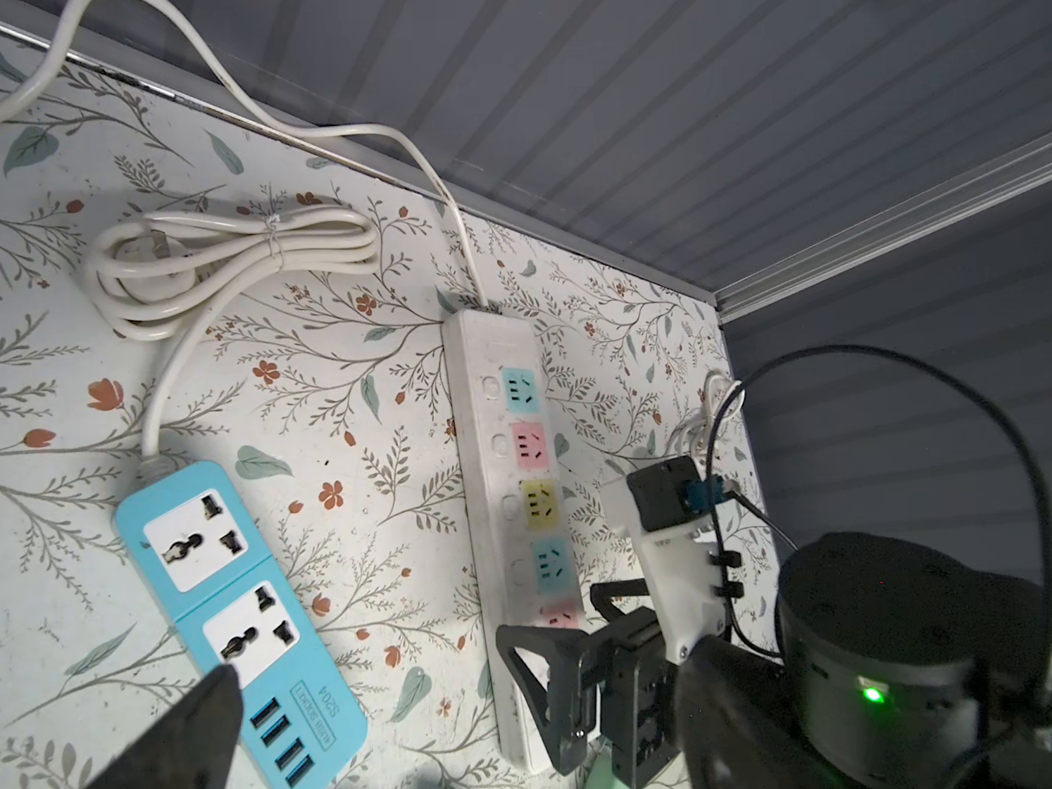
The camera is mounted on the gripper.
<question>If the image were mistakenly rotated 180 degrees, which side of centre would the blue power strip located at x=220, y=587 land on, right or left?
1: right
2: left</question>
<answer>1: right</answer>
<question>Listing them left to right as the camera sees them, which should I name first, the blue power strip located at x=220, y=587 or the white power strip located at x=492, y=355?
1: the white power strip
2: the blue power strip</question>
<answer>2: the blue power strip</answer>
